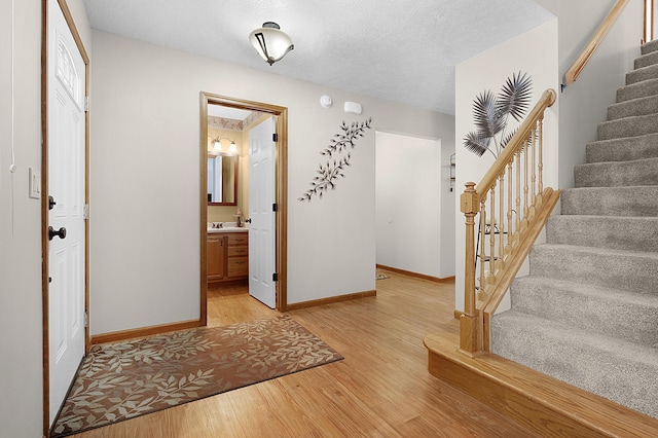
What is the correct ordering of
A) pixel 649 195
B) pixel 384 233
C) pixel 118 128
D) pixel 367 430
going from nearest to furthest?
pixel 367 430 < pixel 649 195 < pixel 118 128 < pixel 384 233

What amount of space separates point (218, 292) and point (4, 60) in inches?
141

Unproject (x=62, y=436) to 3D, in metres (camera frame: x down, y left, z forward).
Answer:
(1.04, 1.27, 1.55)

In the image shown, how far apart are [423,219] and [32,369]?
467 cm

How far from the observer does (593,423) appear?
135 centimetres

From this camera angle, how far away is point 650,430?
4.22 ft

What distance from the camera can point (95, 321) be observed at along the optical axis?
2.60 m

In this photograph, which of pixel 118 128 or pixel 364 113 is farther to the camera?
pixel 364 113

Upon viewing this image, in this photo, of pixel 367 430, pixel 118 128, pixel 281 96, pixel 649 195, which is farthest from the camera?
pixel 281 96

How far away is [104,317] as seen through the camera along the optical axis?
263 cm

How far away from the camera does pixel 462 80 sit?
323 centimetres

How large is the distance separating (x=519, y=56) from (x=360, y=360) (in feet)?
9.13

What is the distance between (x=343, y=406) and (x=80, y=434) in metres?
1.30

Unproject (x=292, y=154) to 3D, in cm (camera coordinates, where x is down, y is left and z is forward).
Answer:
(-69, 39, 353)

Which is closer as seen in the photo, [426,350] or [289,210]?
[426,350]

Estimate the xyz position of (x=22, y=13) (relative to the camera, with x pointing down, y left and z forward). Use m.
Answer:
(-0.76, 1.14, 1.21)

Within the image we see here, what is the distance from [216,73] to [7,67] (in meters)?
2.19

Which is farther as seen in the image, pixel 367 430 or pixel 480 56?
pixel 480 56

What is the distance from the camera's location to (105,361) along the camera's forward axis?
91.0 inches

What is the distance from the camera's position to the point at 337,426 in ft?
5.40

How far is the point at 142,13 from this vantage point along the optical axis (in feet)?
7.90

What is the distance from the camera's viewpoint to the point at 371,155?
13.4ft

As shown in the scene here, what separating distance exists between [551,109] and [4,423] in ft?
11.4
